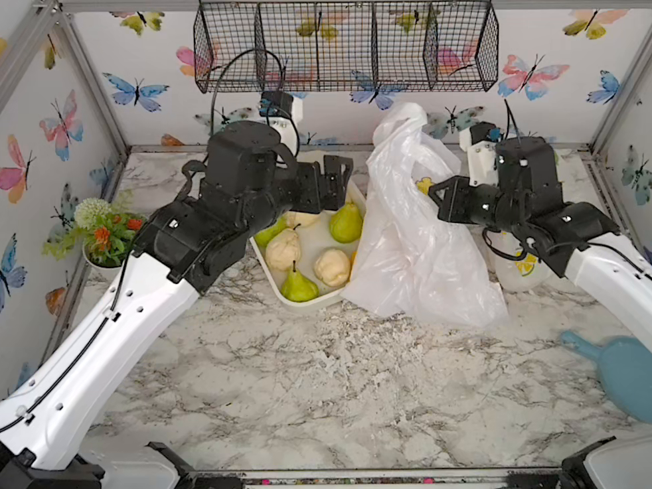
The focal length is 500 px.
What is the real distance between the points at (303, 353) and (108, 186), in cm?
66.7
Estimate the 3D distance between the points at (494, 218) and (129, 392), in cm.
67.7
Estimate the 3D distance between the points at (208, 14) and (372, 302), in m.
0.622
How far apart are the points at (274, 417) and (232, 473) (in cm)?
10.3
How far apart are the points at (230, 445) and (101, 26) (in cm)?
83.6
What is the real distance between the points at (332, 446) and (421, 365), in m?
0.208
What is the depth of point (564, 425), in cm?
83.1
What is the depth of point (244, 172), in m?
0.480
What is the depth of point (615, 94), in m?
1.148
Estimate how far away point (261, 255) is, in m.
0.968
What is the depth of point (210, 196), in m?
0.501
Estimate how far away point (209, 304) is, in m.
0.969
